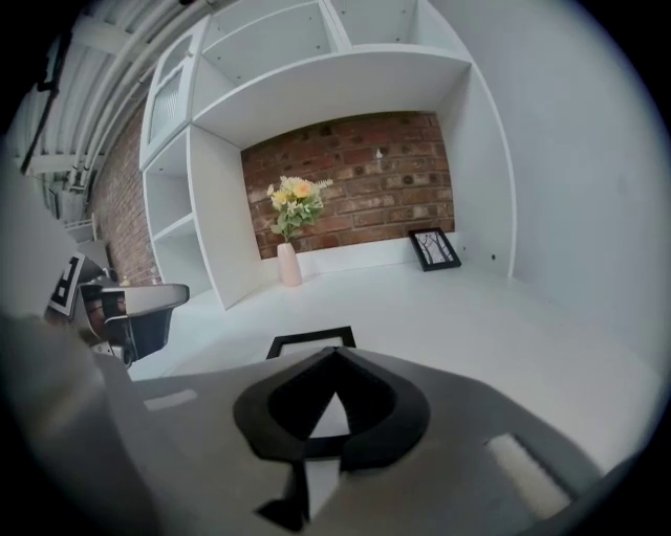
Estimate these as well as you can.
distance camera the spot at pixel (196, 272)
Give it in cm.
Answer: Approx. 50.1 centimetres.
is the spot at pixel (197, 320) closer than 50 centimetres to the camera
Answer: Yep.
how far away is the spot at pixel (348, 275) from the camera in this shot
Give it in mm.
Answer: Approx. 456 millimetres.
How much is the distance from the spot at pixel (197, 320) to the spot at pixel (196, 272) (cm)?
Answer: Approx. 29.5 centimetres.
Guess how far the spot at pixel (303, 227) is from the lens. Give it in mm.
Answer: Approx. 583 millimetres.
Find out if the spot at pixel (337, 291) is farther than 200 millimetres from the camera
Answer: Yep.
